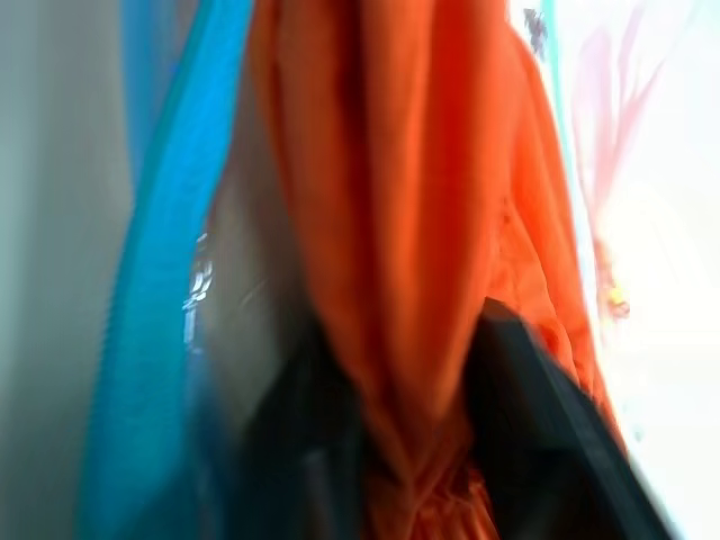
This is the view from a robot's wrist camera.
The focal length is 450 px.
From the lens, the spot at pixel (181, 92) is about 0.071 meters away.
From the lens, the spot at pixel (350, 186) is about 0.064 meters away.
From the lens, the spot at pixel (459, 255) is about 0.066 meters away.
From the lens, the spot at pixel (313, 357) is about 0.062 meters away.
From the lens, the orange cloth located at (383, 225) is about 0.063 meters away.
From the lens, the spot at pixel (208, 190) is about 0.073 meters away.
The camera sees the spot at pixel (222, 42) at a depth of 0.070 meters.
